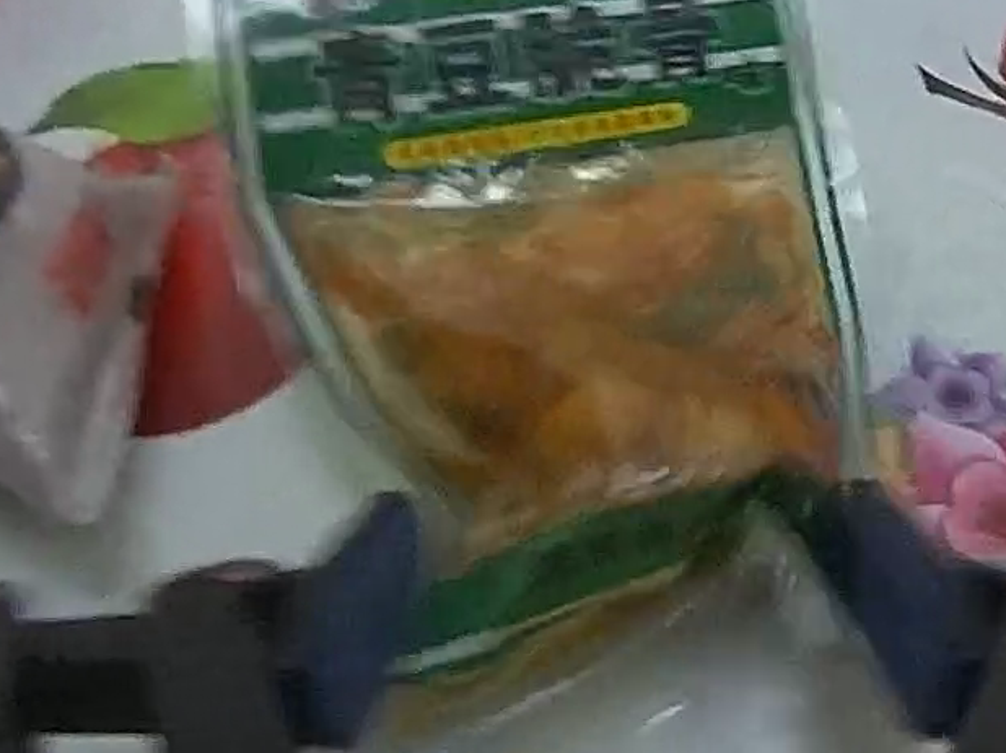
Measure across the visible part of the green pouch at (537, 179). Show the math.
Actual size ≈ 7.2 cm
Opposite edges: (258, 235), (818, 123)
Size in pixels = √((818 − 258)² + (235 − 123)²) = 571 px
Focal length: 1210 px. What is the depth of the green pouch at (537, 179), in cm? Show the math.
Depth = focal length × actual size ÷ size in pixels = 1210 × 7.2 ÷ 571 = 15.3 cm
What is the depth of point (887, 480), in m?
0.174
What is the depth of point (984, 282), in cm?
19.7
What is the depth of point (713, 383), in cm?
13.7
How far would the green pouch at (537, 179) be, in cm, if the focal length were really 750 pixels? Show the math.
Depth = focal length × actual size ÷ size in pixels = 750 × 7.2 ÷ 571 = 9.5 cm
